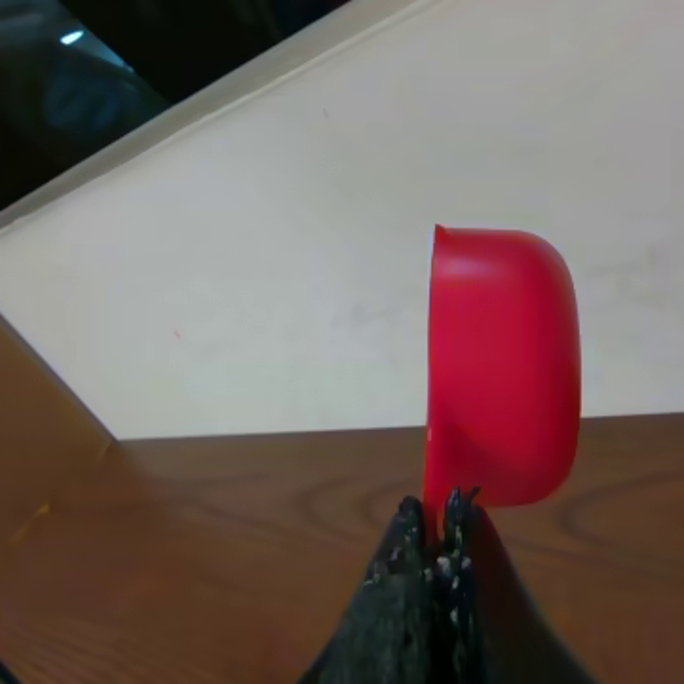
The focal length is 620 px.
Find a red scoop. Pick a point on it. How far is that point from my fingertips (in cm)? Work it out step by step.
Where the fingertips would meet: at (420, 565), depth ≈ 9.5 cm
Red scoop: at (500, 316), depth ≈ 10.1 cm
Ahead = object depth - fingertip depth = 10.1 - 9.5 = 0.6 cm
Right of the fingertips ≈ 1.3 cm
Down from the fingertips ≈ -3.9 cm
Total distance = √(ahead² + right² + down²) = √(0.6² + 1.3² + (-3.9)²) = 4.2 cm
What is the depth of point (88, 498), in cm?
88.0
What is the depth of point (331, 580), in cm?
53.1
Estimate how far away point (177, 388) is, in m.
0.82
